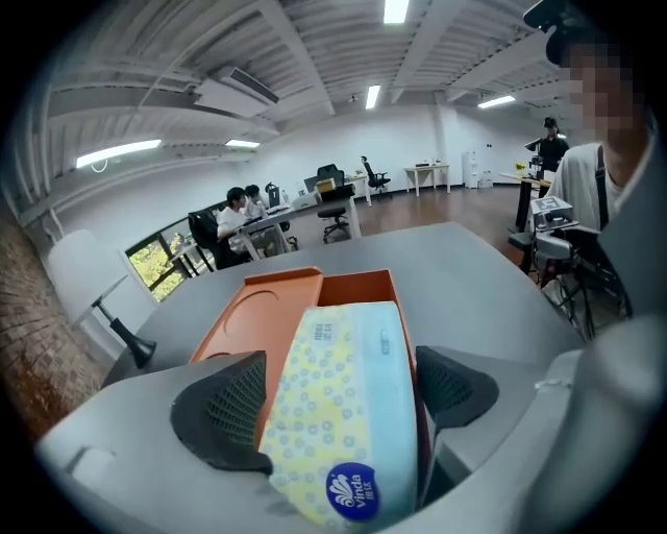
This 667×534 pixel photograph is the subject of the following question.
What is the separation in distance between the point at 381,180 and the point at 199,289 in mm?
4291

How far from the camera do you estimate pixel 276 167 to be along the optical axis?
13.096 feet

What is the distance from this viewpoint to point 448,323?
18.1 cm

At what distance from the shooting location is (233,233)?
1517 millimetres

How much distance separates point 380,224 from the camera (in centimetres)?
258.8

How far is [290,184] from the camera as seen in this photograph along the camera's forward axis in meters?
4.244

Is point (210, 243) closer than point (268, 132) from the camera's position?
Yes

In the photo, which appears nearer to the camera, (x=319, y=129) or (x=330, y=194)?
(x=330, y=194)

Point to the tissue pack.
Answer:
(344, 416)

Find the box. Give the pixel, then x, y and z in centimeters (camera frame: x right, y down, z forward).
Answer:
(354,290), at (2.6, 3.2, 22.1)

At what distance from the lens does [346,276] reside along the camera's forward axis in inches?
8.44

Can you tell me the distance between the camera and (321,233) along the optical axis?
291.6 centimetres

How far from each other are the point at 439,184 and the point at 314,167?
3567mm

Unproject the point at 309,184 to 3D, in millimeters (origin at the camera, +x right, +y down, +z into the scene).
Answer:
(-270, -828, 1427)

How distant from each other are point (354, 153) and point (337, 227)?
8.495 feet

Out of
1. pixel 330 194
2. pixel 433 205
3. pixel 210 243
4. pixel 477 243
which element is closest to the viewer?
pixel 477 243

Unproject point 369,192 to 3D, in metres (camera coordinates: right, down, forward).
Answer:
(0.924, -2.126, 4.112)

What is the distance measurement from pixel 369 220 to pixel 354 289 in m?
2.872

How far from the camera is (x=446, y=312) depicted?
19.6 centimetres
